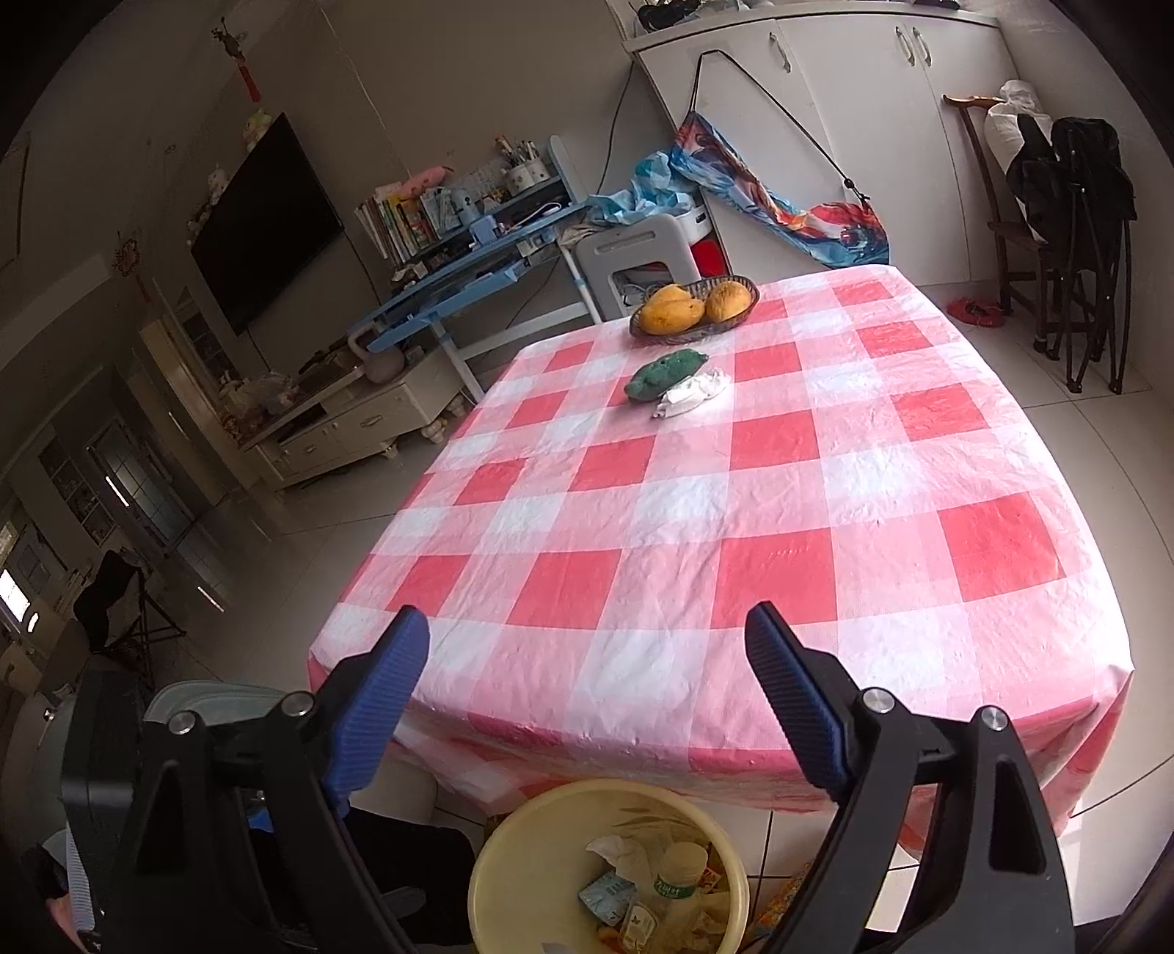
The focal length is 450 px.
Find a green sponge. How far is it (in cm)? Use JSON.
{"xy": [658, 376], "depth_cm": 33.6}
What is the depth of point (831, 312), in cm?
36.1
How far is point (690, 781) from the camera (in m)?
0.168
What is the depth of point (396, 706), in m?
0.088
